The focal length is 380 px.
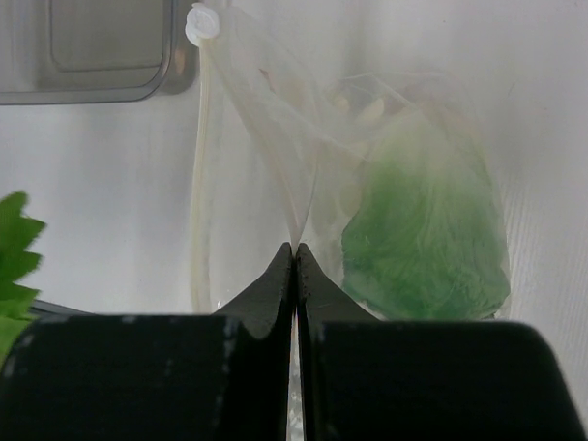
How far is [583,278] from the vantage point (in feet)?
1.070

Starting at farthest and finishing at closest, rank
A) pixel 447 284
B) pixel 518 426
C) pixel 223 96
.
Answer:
pixel 223 96, pixel 447 284, pixel 518 426

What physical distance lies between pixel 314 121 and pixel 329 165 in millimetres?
50

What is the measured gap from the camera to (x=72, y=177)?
48.5 centimetres

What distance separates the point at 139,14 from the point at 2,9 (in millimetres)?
195

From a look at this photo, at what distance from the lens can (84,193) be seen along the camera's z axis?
18.90 inches

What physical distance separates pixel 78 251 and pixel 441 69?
48.4cm

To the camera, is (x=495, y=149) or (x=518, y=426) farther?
(x=495, y=149)

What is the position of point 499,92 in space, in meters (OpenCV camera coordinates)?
(0.186, -0.117, 0.335)

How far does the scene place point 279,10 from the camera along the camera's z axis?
0.395 meters

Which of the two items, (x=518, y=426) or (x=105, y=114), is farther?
(x=105, y=114)

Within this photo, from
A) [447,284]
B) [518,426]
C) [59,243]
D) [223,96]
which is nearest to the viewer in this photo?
[518,426]

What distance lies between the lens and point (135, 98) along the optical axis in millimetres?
448

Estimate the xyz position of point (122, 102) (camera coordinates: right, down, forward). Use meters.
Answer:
(-0.214, -0.148, 0.455)

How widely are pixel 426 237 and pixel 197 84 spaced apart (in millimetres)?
299

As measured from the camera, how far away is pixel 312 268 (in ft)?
0.381

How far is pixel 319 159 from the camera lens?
37.8 cm

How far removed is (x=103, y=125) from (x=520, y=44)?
0.467 meters

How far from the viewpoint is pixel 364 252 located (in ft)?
1.135

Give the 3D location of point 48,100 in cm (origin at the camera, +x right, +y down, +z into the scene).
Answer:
(-32.5, -15.9, 48.2)

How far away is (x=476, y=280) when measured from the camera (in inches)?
13.24
